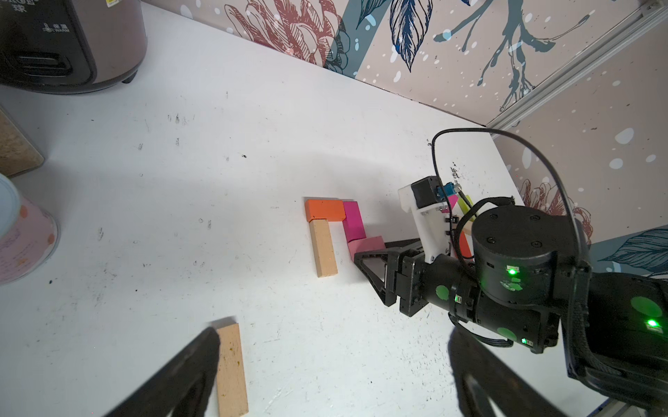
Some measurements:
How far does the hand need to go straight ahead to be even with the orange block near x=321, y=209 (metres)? It's 0.246 metres.
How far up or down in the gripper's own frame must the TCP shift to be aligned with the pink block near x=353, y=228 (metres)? It's 0.107 metres down in the gripper's frame.
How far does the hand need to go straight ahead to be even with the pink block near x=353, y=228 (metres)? It's 0.246 metres.
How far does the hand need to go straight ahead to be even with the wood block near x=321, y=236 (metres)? It's 0.214 metres.
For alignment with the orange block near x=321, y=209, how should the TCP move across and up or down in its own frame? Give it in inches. Shift 0.6 inches left and 3.0 inches down.
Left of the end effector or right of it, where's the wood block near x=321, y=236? The answer is left.
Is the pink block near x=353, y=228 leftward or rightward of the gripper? I'm going with right.
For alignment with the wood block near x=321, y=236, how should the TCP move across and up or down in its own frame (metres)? Shift 0.016 metres left and 0.101 metres down.
